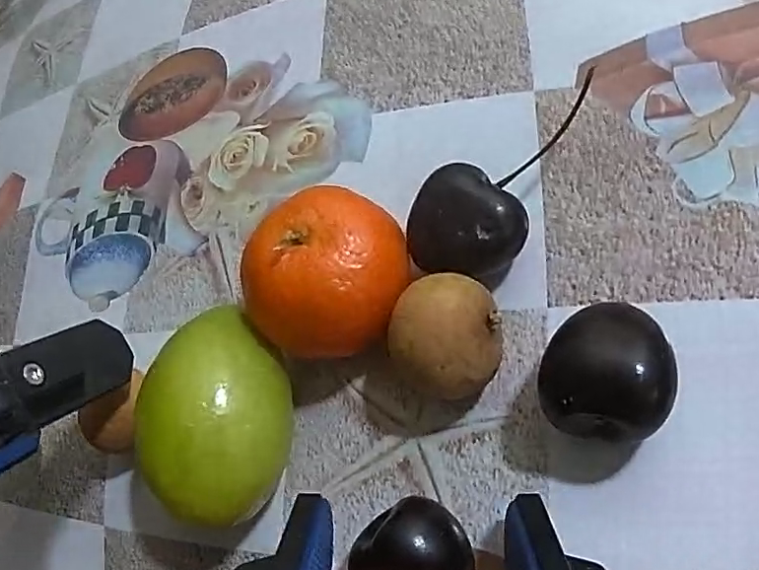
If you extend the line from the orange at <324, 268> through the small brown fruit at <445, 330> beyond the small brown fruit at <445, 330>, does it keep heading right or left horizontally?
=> right
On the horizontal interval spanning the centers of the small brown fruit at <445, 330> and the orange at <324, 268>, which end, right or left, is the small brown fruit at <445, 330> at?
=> right
